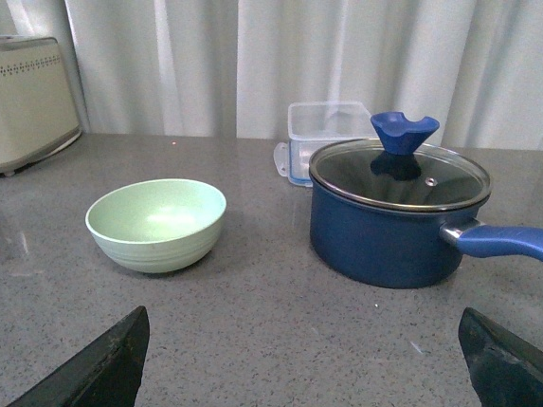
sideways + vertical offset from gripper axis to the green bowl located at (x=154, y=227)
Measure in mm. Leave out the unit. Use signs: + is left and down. (133, 137)
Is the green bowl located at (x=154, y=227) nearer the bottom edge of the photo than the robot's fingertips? no
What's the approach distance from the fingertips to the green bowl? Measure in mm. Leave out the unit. 293
